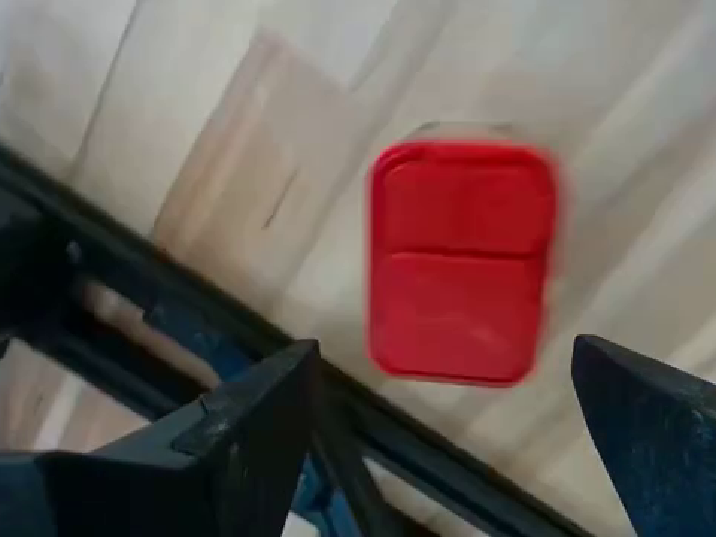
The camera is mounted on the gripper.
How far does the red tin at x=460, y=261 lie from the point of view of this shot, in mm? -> I'd say 127 mm.
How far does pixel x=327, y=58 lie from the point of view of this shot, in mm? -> I'd say 191 mm.
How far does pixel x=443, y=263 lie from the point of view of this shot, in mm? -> I'd say 129 mm.
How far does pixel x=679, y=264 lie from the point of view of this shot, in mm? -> I'd say 187 mm.
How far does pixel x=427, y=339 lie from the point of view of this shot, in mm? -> I'd say 138 mm.
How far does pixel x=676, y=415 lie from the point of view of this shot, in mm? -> I'd say 67 mm.
